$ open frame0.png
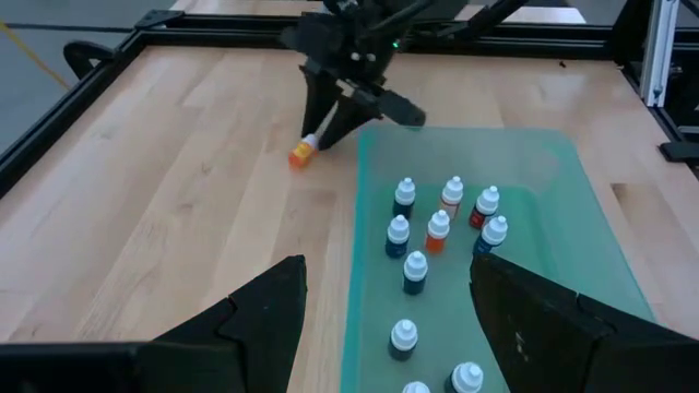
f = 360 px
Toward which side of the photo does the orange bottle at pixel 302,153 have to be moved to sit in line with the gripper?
right
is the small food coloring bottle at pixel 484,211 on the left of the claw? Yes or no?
no
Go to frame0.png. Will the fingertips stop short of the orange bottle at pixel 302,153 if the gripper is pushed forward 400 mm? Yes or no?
no
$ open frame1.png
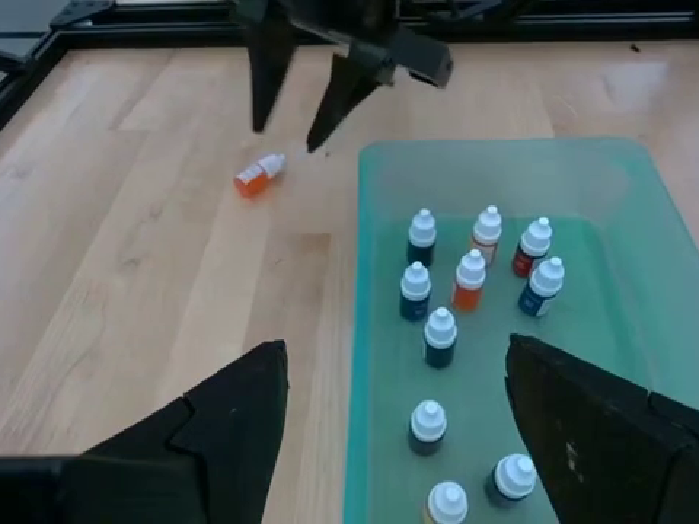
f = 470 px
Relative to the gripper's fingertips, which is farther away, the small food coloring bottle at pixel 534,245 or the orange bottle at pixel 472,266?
the small food coloring bottle
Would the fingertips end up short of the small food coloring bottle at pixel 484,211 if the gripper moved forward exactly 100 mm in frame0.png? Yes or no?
yes
